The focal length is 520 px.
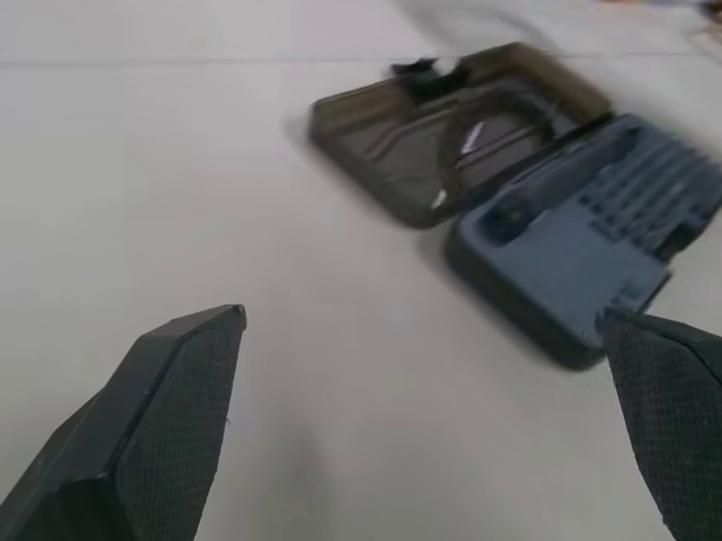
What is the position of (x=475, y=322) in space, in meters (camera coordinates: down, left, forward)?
(0.020, -0.045, 0.201)

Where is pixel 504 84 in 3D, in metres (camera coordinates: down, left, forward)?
(-0.117, -0.090, 0.323)

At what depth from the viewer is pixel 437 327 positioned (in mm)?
195

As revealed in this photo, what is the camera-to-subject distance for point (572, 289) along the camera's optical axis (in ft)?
0.671

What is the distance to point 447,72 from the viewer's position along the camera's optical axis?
12.77 inches

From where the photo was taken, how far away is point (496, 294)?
20.3cm

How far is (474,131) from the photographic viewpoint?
0.913ft

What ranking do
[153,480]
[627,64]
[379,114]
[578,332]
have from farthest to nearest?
[627,64]
[379,114]
[578,332]
[153,480]

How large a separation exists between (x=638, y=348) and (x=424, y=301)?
0.384ft

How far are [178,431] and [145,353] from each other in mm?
12

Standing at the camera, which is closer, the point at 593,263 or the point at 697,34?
the point at 593,263

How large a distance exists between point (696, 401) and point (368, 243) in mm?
154

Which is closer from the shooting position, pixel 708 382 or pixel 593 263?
pixel 708 382

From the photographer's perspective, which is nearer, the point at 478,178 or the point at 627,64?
the point at 478,178

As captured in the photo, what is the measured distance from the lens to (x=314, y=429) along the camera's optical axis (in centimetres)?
14.6

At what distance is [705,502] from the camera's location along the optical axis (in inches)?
2.67

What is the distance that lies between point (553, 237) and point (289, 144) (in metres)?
0.127

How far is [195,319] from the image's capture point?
89 millimetres

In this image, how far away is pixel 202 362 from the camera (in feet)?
0.264

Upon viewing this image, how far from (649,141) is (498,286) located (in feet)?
0.550

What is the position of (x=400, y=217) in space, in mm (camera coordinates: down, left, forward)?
(-23, -17, 226)

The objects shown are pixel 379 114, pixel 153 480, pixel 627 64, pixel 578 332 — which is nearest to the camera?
pixel 153 480

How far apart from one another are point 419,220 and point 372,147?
46mm
